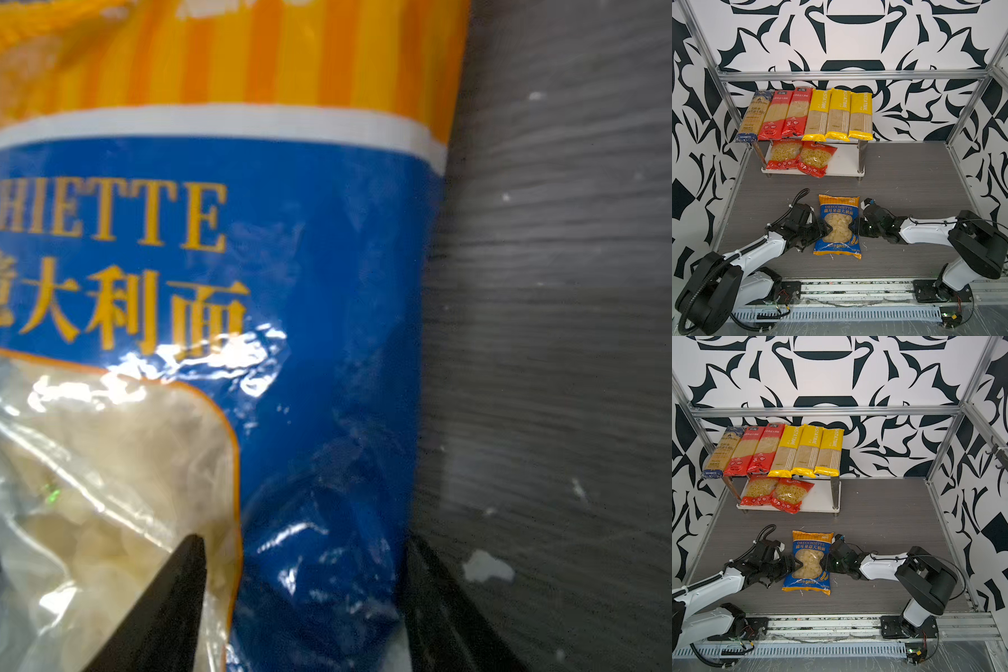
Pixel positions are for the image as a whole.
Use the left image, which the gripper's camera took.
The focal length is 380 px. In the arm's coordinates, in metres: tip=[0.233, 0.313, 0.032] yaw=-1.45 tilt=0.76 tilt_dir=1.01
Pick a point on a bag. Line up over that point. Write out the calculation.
Bag: at (202, 292)
Spot straight below the gripper: (304, 554)
Gap right in the image ≈ -0.008 m
Gap up in the image ≈ 0.060 m
Image right, in the arm's axes = (cos(yaw), sin(yaw)) = (cos(-1.45), sin(-1.45)) = (0.121, -0.993)
Image up, in the arm's axes = (-sin(yaw), cos(yaw)) = (0.993, 0.121)
Move = gap right × image right + gap up × image up = -0.008 × (0.121, -0.993) + 0.060 × (0.993, 0.121) = (0.059, 0.015) m
Goal = tip + move = (0.233, 0.313) + (0.059, 0.015) = (0.292, 0.328) m
Length of the move = √(0.059² + 0.015²) = 0.061 m
Lined up already (within 0.02 m)? 0.061 ≥ 0.02, so no
